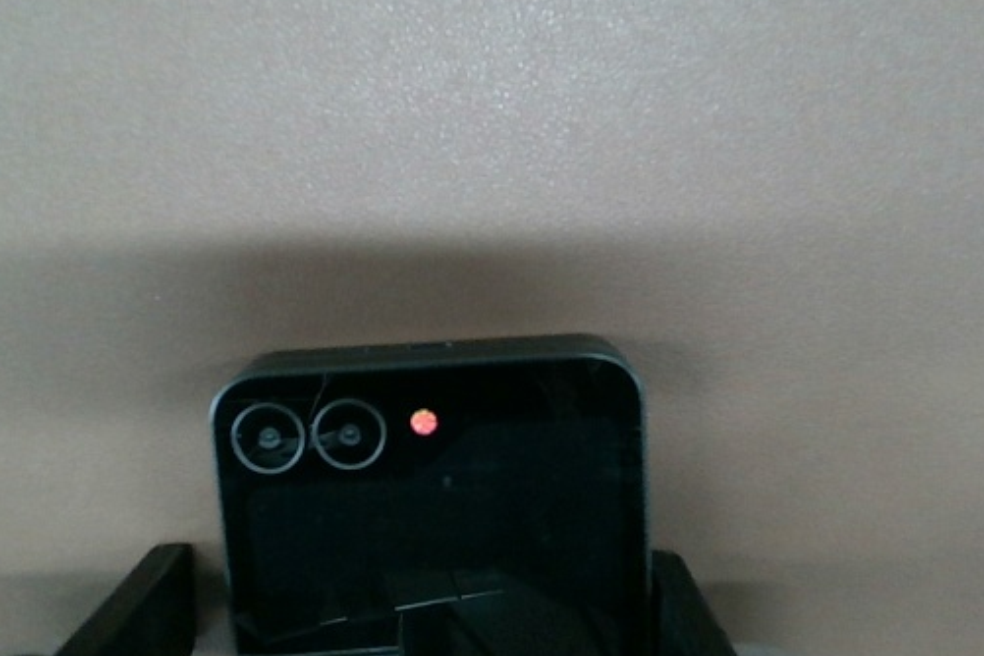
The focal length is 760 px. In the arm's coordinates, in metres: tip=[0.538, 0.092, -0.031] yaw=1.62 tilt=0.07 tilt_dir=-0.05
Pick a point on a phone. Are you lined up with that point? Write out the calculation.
Phone: at (433, 537)
Going straight down, the gripper lands at: (419, 569)
Error right in the image ≈ 0.005 m
Error up in the image ≈ 0.026 m
Image right, in the arm's axes = (cos(yaw), sin(yaw)) = (cos(1.62), sin(1.62)) = (-0.049, 0.999)
Image up, in the arm's axes = (-sin(yaw), cos(yaw)) = (-0.999, -0.049)
Move = error right × image right + error up × image up = 0.005 × (-0.049, 0.999) + 0.026 × (-0.999, -0.049) = (-0.026, 0.004) m
New position = tip + move = (0.538, 0.092) + (-0.026, 0.004) = (0.512, 0.096) m
Length of the move = √((-0.026)² + 0.004²) = 0.026 m
Lined up (within 0.02 m)? 0.026 ≥ 0.02, so no
